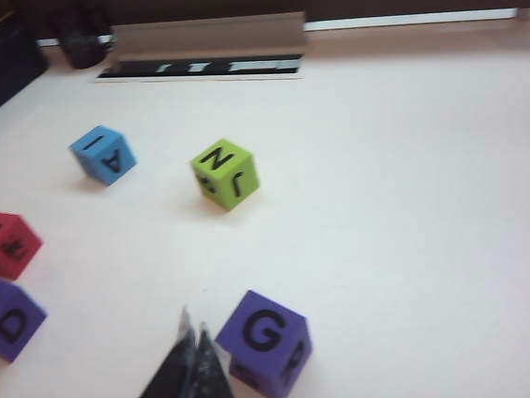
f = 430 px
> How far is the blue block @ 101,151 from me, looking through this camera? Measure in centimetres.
52.1 centimetres
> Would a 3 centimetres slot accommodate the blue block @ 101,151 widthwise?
no
